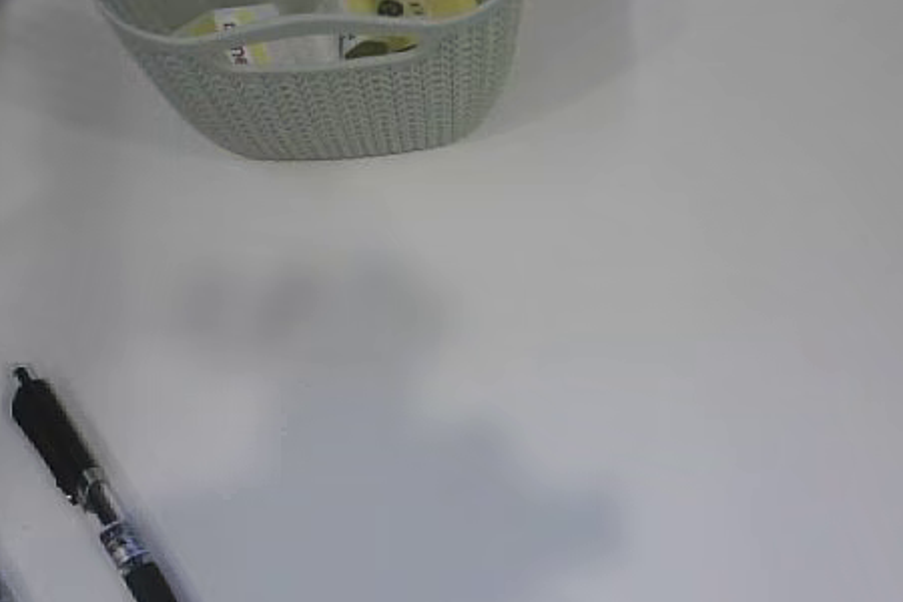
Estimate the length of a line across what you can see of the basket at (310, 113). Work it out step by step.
Physical size ≈ 12.9 cm
Edge pixels: (149, 76), (506, 76)
Size in pixels = 506 − 149 = 357 px
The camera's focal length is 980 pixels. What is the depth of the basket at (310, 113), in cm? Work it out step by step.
Depth = focal length × physical size / size in pixels = 980 × 12.9 / 357 = 35.4 cm
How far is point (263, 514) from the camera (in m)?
0.369
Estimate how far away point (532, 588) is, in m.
0.366
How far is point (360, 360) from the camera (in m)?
0.389
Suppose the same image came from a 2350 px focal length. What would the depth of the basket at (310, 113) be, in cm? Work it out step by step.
Depth = focal length × physical size / size in pixels = 2350 × 12.9 / 357 = 84.9 cm
